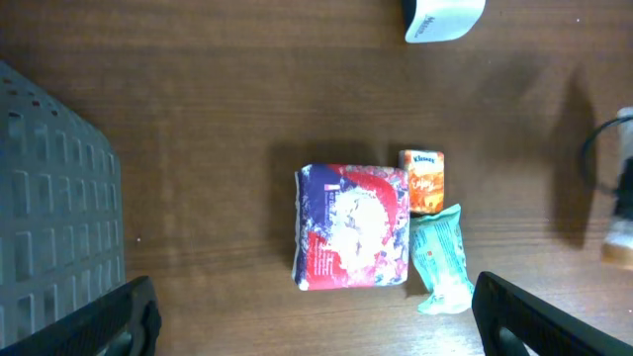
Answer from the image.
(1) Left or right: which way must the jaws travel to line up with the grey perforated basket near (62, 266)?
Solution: Left
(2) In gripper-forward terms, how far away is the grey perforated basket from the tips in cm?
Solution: Approximately 11.0 cm
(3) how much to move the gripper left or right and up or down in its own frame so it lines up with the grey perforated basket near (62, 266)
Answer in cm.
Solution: Left by 18.7 cm, down by 8.8 cm
